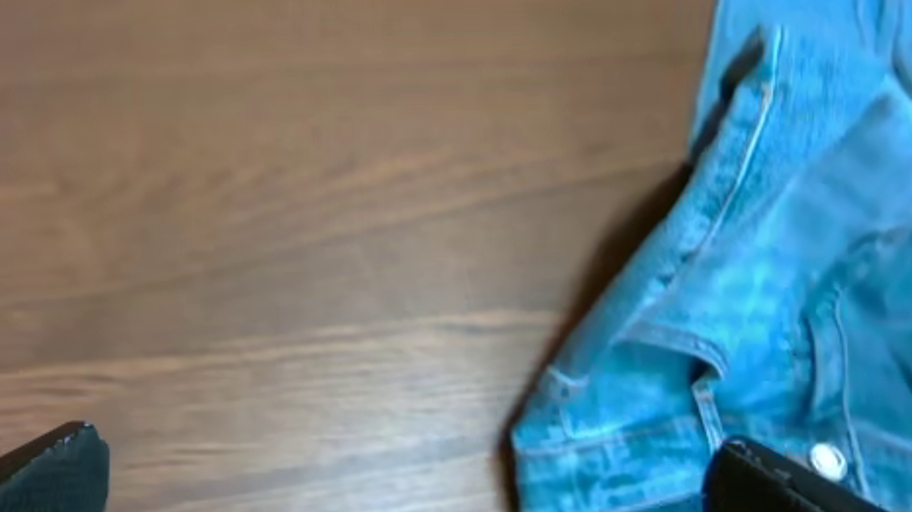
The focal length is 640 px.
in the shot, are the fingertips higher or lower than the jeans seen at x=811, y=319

lower

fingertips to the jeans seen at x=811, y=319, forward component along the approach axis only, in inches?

9.8in

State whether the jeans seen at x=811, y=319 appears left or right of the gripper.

right

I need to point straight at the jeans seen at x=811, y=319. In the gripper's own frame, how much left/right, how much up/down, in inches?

right: 9.5in, down: 5.6in

